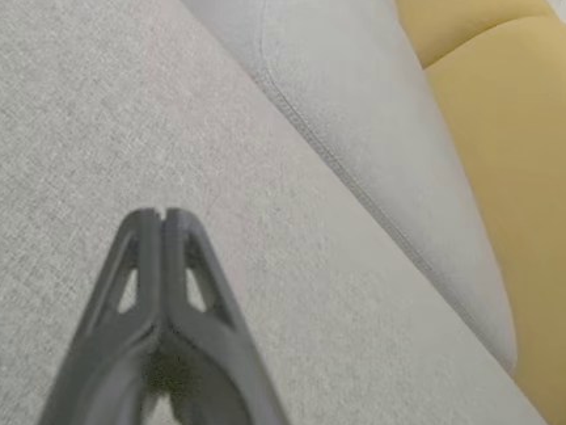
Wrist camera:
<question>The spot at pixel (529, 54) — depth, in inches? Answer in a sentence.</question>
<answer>The distance from the camera to the spot at pixel (529, 54) is 58.9 inches.</answer>
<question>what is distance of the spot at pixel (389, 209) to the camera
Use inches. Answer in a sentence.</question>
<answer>The spot at pixel (389, 209) is at a depth of 28.2 inches.</answer>
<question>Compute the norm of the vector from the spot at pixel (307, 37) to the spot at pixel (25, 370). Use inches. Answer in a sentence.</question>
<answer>The segment joining the spot at pixel (307, 37) and the spot at pixel (25, 370) has a length of 25.8 inches.</answer>
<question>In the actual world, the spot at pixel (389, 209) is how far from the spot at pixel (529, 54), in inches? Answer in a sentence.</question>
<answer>As the crow flies, the spot at pixel (389, 209) to the spot at pixel (529, 54) is 37.4 inches.</answer>
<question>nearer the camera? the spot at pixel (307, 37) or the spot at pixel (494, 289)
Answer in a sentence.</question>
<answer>Depth-wise, of the spot at pixel (307, 37) and the spot at pixel (494, 289), the nearer is the spot at pixel (307, 37).</answer>
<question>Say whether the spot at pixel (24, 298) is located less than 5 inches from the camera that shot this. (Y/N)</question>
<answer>N.</answer>
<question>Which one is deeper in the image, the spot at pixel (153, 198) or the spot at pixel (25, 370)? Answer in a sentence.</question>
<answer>Comparing how far the spot at pixel (25, 370) and the spot at pixel (153, 198) are from the camera, the farther is the spot at pixel (153, 198).</answer>
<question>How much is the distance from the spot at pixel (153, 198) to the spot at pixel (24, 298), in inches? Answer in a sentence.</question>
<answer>The actual distance between the spot at pixel (153, 198) and the spot at pixel (24, 298) is close to 3.3 inches.</answer>
